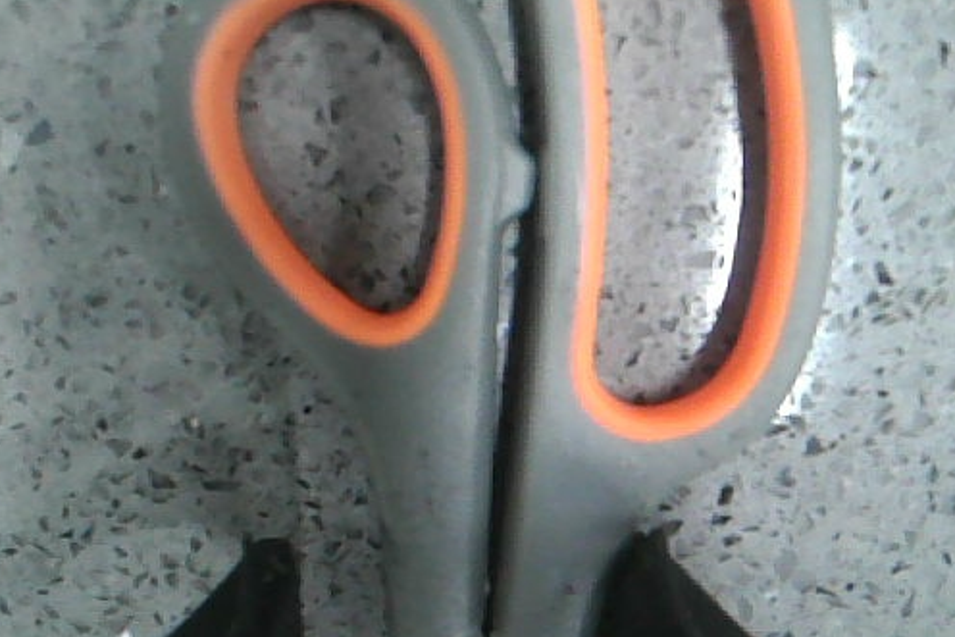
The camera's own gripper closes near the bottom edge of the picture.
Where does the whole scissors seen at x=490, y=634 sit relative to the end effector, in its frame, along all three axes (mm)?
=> right: 4 mm, down: 7 mm and forward: 4 mm
